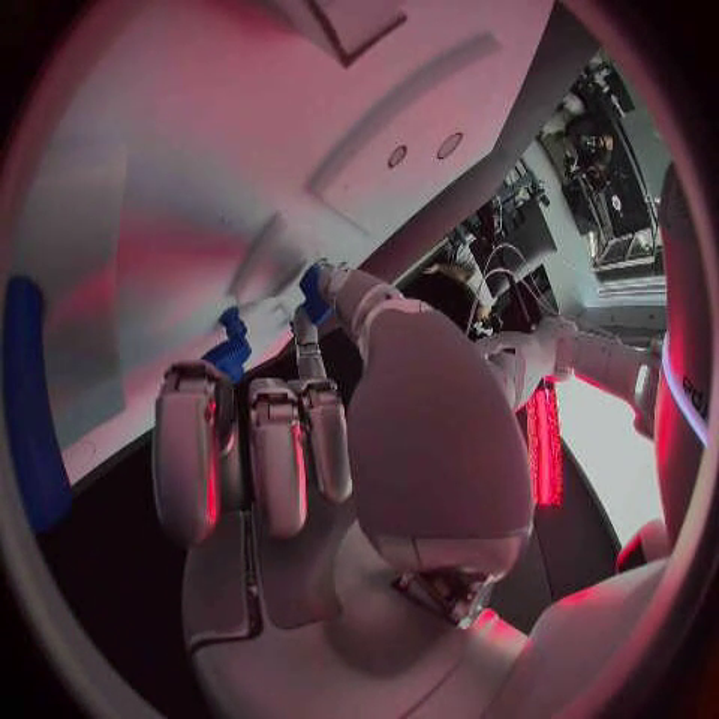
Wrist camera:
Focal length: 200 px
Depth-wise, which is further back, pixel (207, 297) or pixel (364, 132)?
Pixel (207, 297).
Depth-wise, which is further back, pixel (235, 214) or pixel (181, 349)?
Pixel (181, 349).
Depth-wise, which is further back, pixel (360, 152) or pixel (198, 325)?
Pixel (198, 325).
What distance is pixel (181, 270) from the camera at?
2.4 inches.
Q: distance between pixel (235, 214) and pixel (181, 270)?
1.1 inches.
